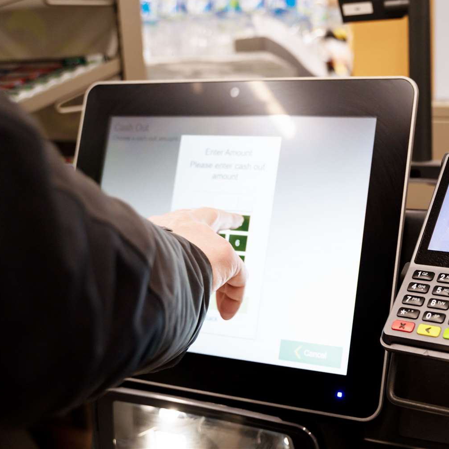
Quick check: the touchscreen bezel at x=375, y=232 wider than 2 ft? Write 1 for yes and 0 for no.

0

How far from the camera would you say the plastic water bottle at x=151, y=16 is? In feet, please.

7.7

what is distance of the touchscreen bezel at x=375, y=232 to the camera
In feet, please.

2.9

